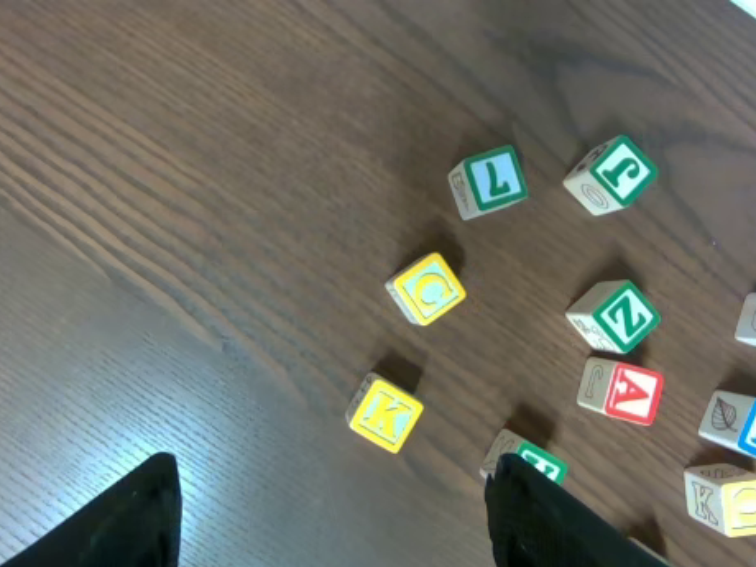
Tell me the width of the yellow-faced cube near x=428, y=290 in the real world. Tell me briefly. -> About 3.3 cm.
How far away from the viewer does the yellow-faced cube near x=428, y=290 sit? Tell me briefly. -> Estimated at 28.3 cm.
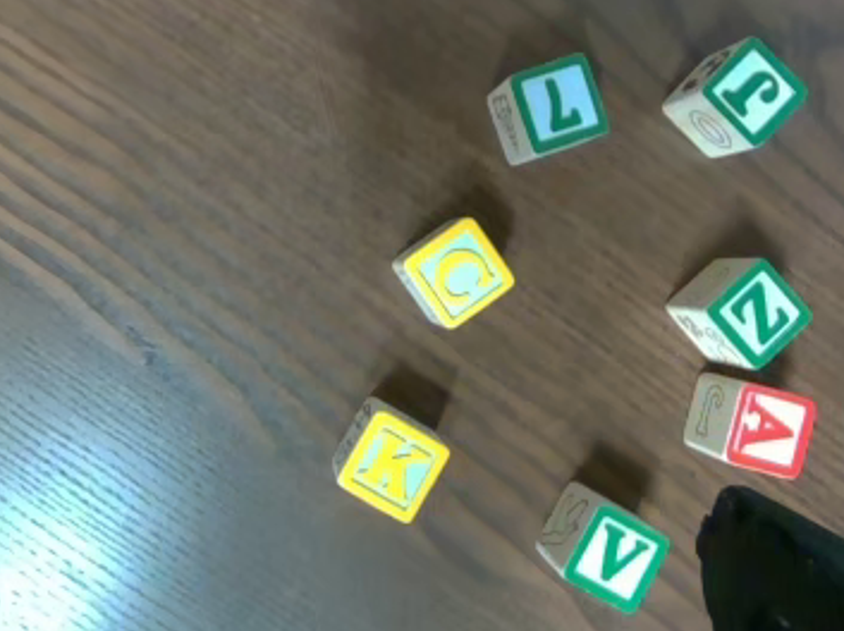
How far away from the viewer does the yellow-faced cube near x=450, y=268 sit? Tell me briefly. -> Estimated at 27.0 cm.
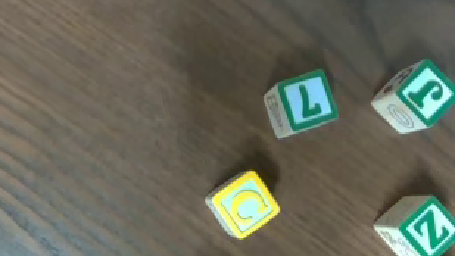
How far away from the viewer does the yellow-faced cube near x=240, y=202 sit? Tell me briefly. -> Estimated at 27.0 cm.
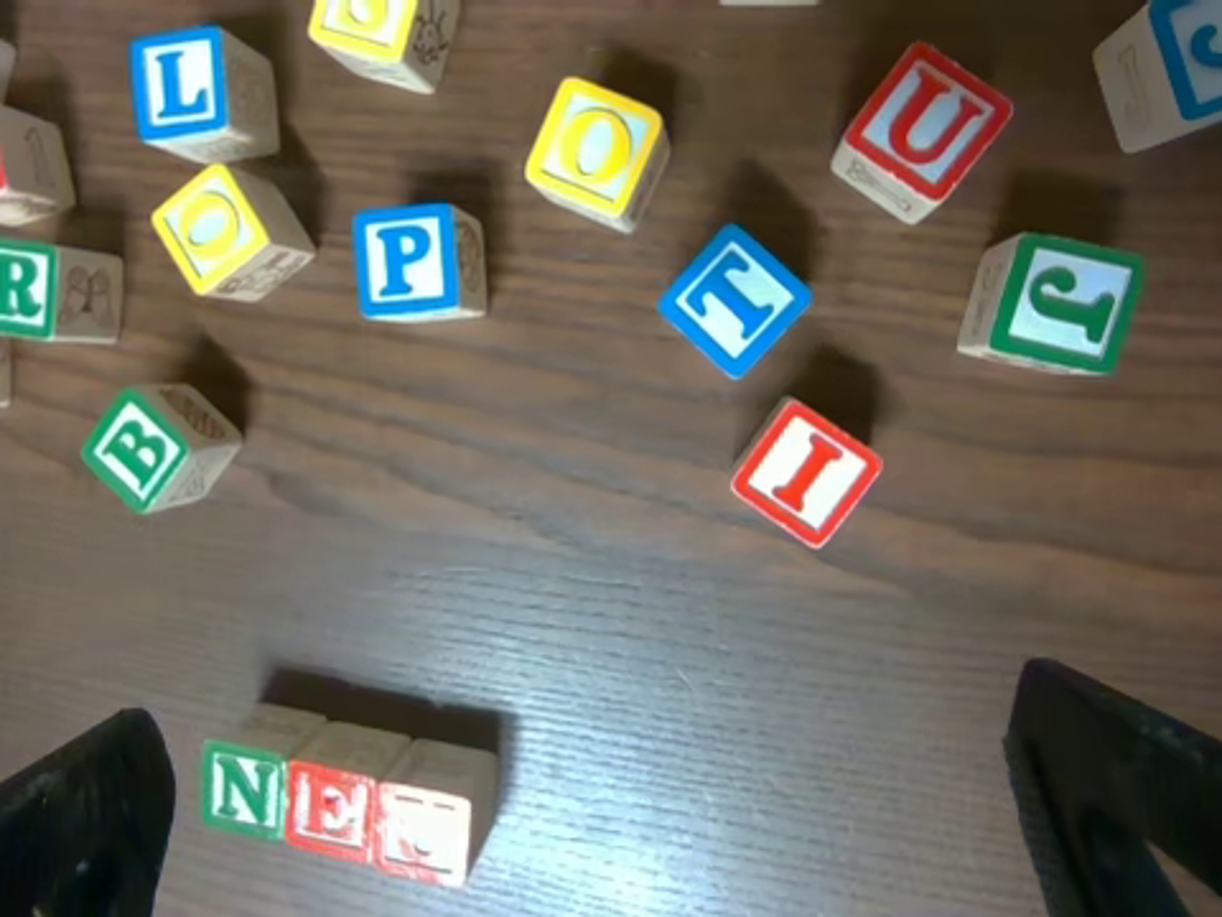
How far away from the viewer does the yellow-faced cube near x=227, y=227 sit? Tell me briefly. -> Estimated at 24.3 cm.
